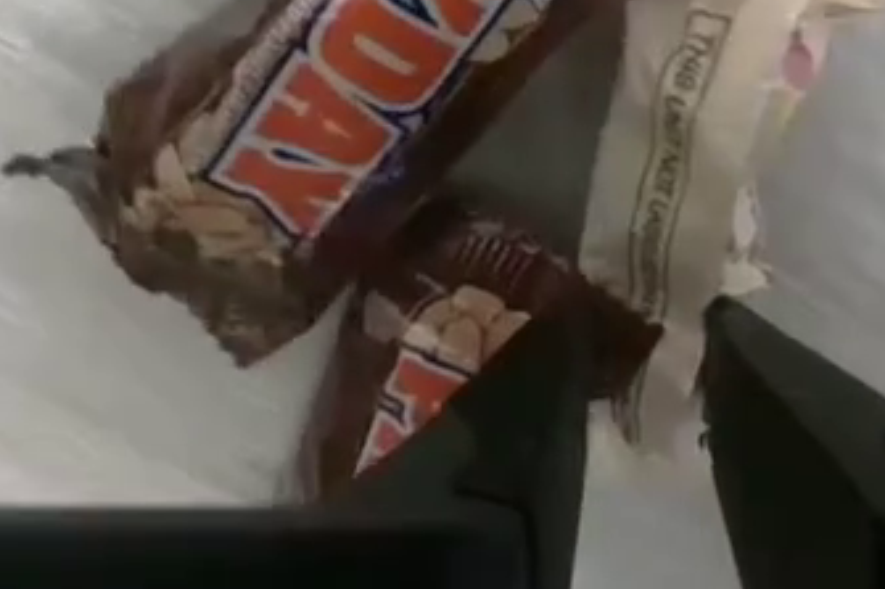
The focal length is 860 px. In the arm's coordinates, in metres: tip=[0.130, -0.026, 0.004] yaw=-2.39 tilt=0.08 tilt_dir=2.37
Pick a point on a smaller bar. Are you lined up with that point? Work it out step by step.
Smaller bar: at (424, 368)
Going straight down, the gripper lands at: (648, 331)
Error right in the picture ≈ -0.027 m
Error up in the picture ≈ 0.001 m
Picture right, in the arm's axes = (cos(yaw), sin(yaw)) = (cos(-2.39), sin(-2.39)) = (-0.731, -0.683)
Picture up, in the arm's axes = (-sin(yaw), cos(yaw)) = (0.683, -0.731)
Move = error right · picture right + error up · picture up = -0.027 · (-0.731, -0.683) + 0.001 · (0.683, -0.731) = (0.020, 0.018) m
New position = tip + move = (0.130, -0.026) + (0.020, 0.018) = (0.150, -0.008) m
Distance to move = √(0.020² + 0.018²) = 0.027 m
Lined up (within 0.02 m)? 0.027 ≥ 0.02, so no
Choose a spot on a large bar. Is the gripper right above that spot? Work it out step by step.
Large bar: at (413, 22)
Going straight down, the gripper lands at: (648, 331)
Error right in the picture ≈ -0.025 m
Error up in the picture ≈ 0.042 m
Picture right, in the arm's axes = (cos(yaw), sin(yaw)) = (cos(-2.39), sin(-2.39)) = (-0.731, -0.683)
Picture up, in the arm's axes = (-sin(yaw), cos(yaw)) = (0.683, -0.731)
Move = error right · picture right + error up · picture up = -0.025 · (-0.731, -0.683) + 0.042 · (0.683, -0.731) = (0.047, -0.014) m
New position = tip + move = (0.130, -0.026) + (0.047, -0.014) = (0.177, -0.040) m
Distance to move = √(0.047² + (-0.014)²) = 0.049 m
Lined up (within 0.02 m)? 0.049 ≥ 0.02, so no
